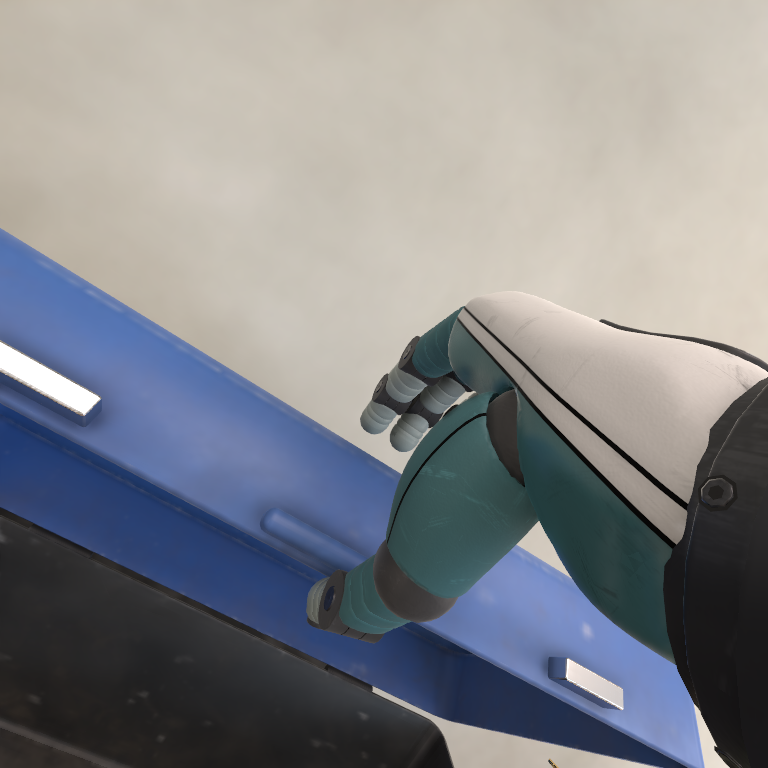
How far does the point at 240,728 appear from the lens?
0.317 m

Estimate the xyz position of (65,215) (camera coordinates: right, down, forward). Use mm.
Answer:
(-306, -162, 426)

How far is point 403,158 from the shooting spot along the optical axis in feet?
1.552

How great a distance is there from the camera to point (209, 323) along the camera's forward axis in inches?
18.32

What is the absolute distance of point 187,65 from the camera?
0.423m

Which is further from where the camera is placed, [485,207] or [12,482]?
[485,207]

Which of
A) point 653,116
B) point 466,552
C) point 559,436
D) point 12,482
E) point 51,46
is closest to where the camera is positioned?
point 559,436

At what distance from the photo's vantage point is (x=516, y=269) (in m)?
0.516

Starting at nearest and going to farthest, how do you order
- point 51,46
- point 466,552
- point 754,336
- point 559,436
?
point 559,436 → point 466,552 → point 51,46 → point 754,336

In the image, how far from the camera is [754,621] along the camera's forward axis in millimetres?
39

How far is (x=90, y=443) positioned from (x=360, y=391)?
0.378 m

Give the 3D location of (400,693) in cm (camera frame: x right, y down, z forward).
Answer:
(1.3, 23.9, 34.1)

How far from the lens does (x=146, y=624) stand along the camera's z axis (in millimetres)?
297

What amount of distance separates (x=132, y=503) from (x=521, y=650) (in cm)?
26.8

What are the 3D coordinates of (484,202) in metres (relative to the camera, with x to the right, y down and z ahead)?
(0.113, -0.204, 0.497)

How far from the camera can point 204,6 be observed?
418 mm

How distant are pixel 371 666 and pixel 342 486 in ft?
0.804

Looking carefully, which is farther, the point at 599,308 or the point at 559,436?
the point at 599,308

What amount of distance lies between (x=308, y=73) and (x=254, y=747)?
58.8cm

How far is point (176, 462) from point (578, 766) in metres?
0.837

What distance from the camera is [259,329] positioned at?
0.476m

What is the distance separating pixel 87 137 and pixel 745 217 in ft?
2.465
